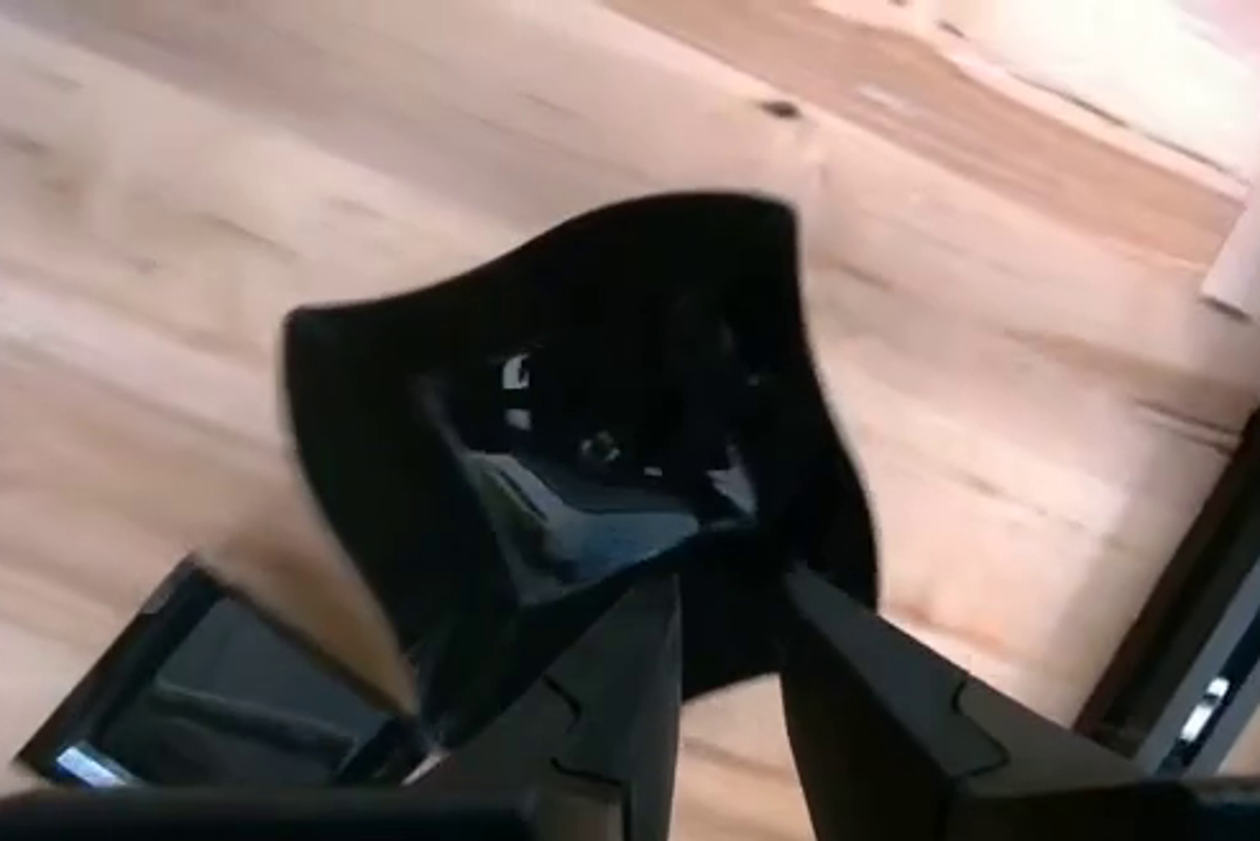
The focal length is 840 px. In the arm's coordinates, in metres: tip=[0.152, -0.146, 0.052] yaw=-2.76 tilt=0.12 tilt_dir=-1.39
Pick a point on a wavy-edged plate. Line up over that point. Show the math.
Wavy-edged plate: at (591, 438)
Spot straight below the gripper: (705, 477)
Error right in the image ≈ -0.023 m
Error up in the image ≈ 0.008 m
Image right, in the arm's axes = (cos(yaw), sin(yaw)) = (cos(-2.76), sin(-2.76)) = (-0.928, -0.372)
Image up, in the arm's axes = (-sin(yaw), cos(yaw)) = (0.372, -0.928)
Move = error right × image right + error up × image up = -0.023 × (-0.928, -0.372) + 0.008 × (0.372, -0.928) = (0.024, 0.001) m
Goal = tip + move = (0.152, -0.146) + (0.024, 0.001) = (0.176, -0.145) m
Length of the move = √(0.024² + 0.001²) = 0.024 m
Lined up before moving (within 0.02 m)? 0.024 ≥ 0.02, so no
